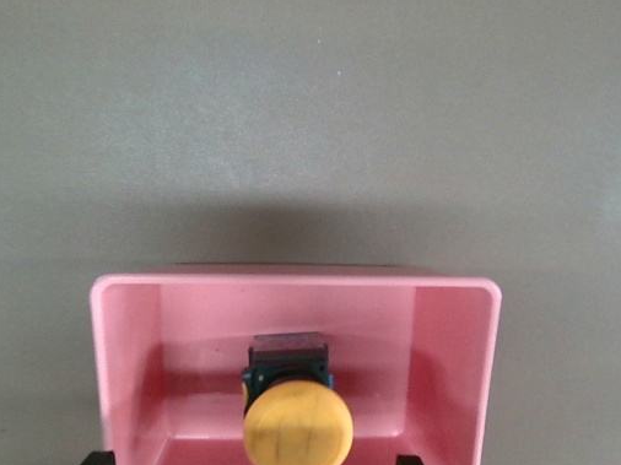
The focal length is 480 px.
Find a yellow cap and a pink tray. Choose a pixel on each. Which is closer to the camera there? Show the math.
Yellow cap: pixel (297, 423), depth: about 16.4 cm
Pink tray: pixel (412, 338), depth: about 24.4 cm
Compare the depths: 16.4 < 24.4
Closer to the camera: yellow cap
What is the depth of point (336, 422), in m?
0.165
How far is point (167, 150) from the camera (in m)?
0.218
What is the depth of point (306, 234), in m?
0.231
